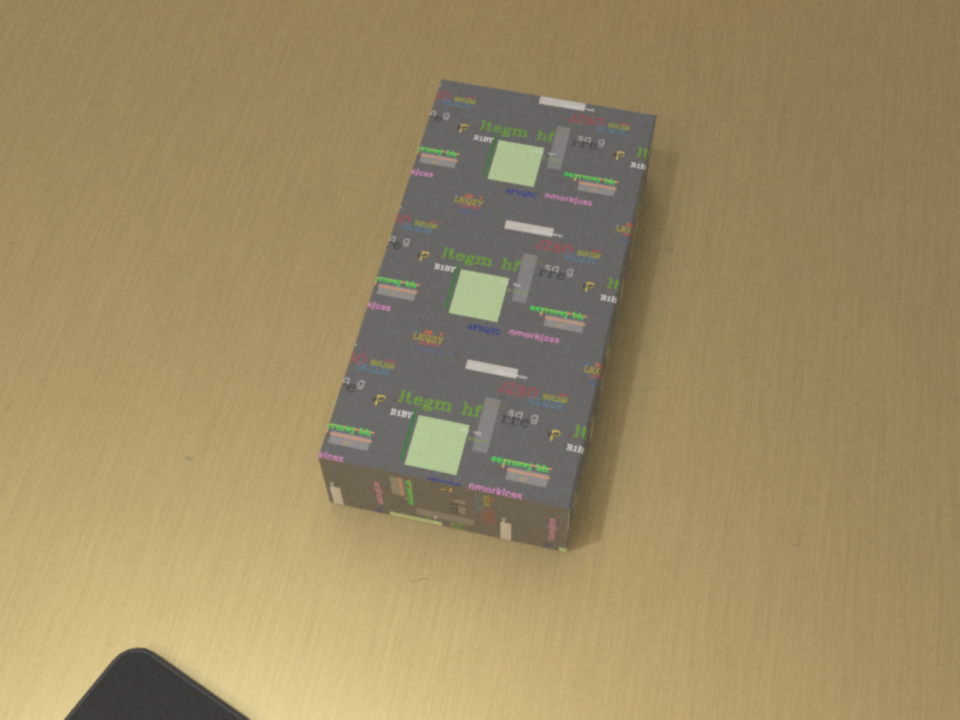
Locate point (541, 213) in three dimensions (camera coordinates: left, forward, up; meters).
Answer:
(-0.023, 0.521, 0.056)

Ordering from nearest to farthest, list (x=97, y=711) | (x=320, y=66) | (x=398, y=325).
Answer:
(x=97, y=711), (x=398, y=325), (x=320, y=66)

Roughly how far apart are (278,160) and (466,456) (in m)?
0.184

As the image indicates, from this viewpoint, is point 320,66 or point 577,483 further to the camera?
point 320,66

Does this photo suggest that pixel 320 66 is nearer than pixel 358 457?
No

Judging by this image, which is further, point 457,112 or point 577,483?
point 457,112

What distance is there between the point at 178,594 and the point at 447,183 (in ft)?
0.602

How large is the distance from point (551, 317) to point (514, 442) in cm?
5.3

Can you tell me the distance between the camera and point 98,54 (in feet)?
2.027

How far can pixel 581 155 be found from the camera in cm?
53.5

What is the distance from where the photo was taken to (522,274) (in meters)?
0.507

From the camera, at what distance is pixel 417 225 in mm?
519

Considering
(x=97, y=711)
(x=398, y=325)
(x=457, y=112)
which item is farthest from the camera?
(x=457, y=112)

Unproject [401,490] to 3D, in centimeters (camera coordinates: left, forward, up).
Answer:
(2.7, 48.0, -4.6)

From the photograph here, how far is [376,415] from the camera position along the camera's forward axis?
479mm

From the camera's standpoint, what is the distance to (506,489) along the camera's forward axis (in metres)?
0.464

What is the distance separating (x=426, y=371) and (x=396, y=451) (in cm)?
3.3

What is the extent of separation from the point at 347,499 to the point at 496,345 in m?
0.078

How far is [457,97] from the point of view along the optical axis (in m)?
0.551

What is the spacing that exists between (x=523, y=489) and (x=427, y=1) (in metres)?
0.271

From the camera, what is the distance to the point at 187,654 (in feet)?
1.563

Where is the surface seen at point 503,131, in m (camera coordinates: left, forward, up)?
(-0.009, 0.542, 0.090)

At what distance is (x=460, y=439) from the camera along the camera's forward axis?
1.553 ft
